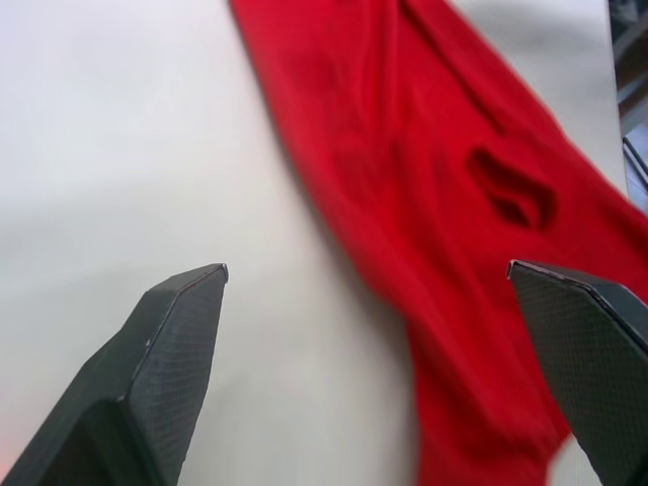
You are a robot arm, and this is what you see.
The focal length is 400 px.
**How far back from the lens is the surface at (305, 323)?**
Somewhere near 15.7 cm.

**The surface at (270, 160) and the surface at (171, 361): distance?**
They're about 15.3 cm apart.

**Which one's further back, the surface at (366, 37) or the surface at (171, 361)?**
The more distant is the surface at (366, 37).

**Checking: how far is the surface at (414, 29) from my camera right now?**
Estimated at 30.8 cm.

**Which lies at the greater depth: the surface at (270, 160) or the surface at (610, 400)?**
The surface at (270, 160) is further.

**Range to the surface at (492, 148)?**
Around 23.4 cm.

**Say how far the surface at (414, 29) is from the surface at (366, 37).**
Looks like 5.4 cm.

